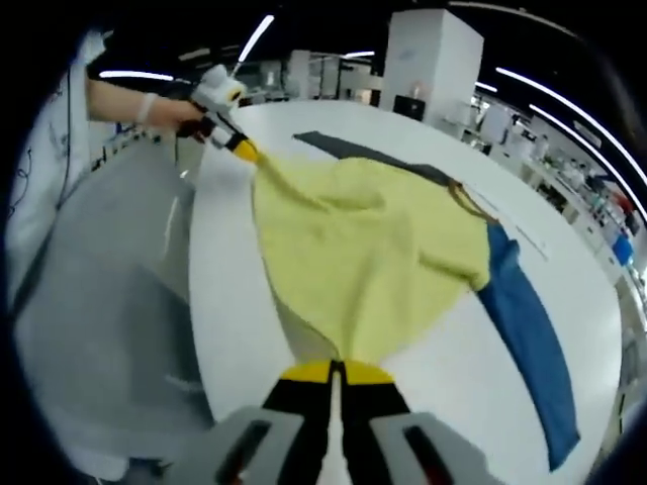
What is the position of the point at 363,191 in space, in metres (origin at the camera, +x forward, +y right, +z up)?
(0.297, 0.043, 0.101)

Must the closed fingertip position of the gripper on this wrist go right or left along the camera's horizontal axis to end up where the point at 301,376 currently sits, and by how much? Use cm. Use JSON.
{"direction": "left", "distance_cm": 2.6}

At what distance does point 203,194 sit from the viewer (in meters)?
0.31

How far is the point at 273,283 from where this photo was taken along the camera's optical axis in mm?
200

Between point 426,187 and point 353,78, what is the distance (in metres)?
6.12

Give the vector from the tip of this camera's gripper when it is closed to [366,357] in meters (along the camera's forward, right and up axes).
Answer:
(0.022, 0.013, -0.018)

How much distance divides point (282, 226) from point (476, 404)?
0.29 metres

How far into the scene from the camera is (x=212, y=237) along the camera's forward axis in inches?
9.40

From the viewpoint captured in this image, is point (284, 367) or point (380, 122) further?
point (380, 122)

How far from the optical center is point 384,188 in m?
0.32

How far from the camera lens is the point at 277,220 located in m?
0.26

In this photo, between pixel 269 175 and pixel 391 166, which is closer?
pixel 269 175

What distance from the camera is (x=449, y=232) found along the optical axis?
0.903 feet

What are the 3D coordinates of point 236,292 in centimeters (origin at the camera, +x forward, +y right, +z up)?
(19.1, -9.6, -3.1)

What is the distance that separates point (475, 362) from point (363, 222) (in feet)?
0.66

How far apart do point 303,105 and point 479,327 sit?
1.49m

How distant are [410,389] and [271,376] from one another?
0.11m

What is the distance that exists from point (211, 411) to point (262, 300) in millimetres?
113

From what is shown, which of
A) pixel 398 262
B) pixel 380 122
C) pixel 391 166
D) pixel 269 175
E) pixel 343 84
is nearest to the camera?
pixel 398 262

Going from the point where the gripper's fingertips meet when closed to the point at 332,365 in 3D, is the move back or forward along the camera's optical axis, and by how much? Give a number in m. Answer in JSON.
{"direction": "back", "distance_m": 0.028}

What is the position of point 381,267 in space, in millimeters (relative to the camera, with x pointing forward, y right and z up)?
(204, 46, -6)

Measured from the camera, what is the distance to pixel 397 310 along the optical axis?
18.2 centimetres

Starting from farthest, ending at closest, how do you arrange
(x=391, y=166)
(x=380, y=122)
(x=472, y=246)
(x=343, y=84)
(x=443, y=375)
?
(x=343, y=84)
(x=380, y=122)
(x=391, y=166)
(x=472, y=246)
(x=443, y=375)

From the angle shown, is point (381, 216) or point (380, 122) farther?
point (380, 122)

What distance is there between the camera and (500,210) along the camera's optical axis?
36.9 centimetres

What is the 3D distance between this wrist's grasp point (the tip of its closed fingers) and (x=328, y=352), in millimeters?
34

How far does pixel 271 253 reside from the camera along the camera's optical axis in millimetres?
225
